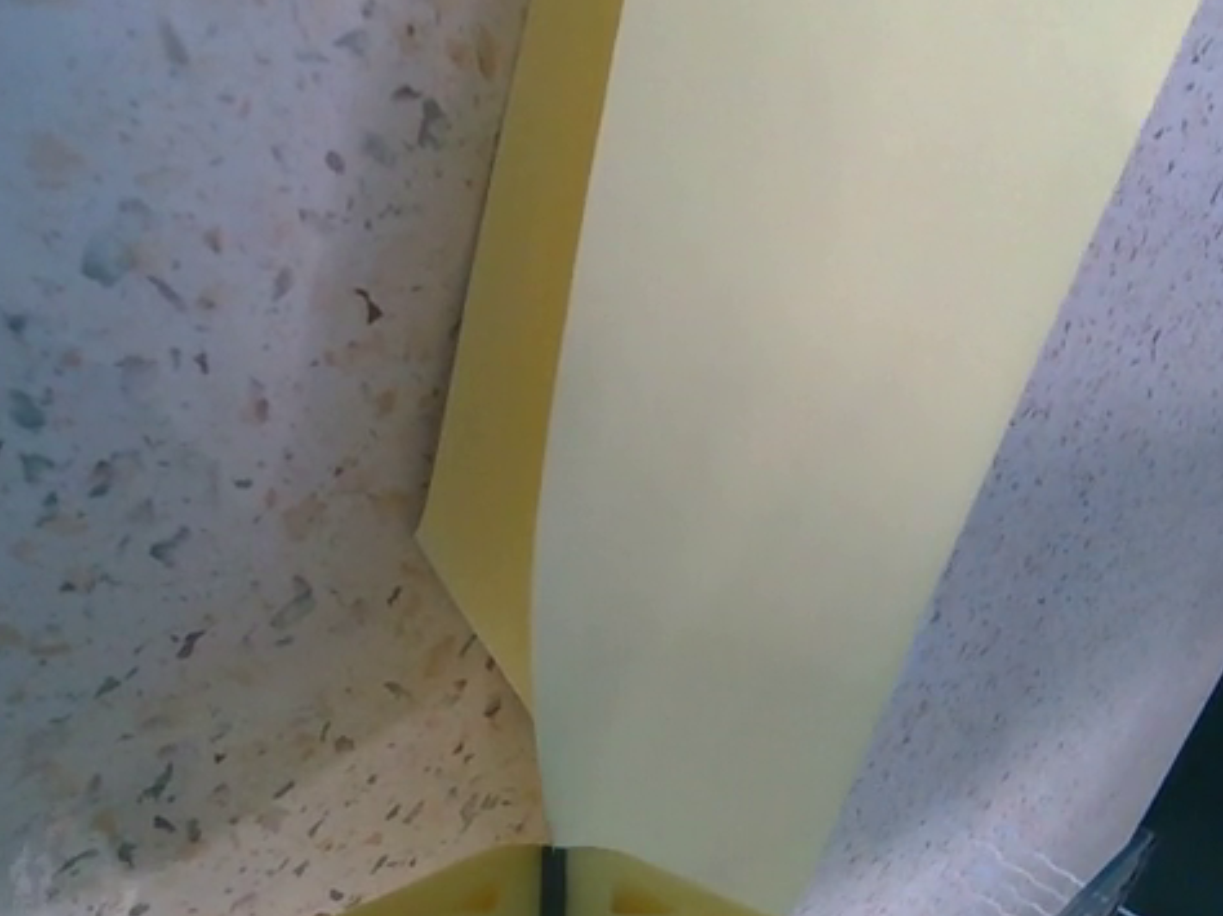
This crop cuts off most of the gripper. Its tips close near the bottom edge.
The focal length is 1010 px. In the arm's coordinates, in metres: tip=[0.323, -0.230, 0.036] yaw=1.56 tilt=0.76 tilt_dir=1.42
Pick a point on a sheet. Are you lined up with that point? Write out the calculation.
Sheet: at (826, 378)
Spot straight below the gripper: (393, 753)
Error right in the picture ≈ 0.060 m
Error up in the picture ≈ 0.029 m
Picture right, in the arm's axes = (cos(yaw), sin(yaw)) = (cos(1.56), sin(1.56)) = (0.011, 1.000)
Picture up, in the arm's axes = (-sin(yaw), cos(yaw)) = (-1.000, 0.011)
Move = error right × picture right + error up × picture up = 0.060 × (0.011, 1.000) + 0.029 × (-1.000, 0.011) = (-0.028, 0.060) m
New position = tip + move = (0.323, -0.230) + (-0.028, 0.060) = (0.295, -0.170) m
Length of the move = √((-0.028)² + 0.060²) = 0.066 m
Lined up (within 0.02 m)? 0.066 ≥ 0.02, so no
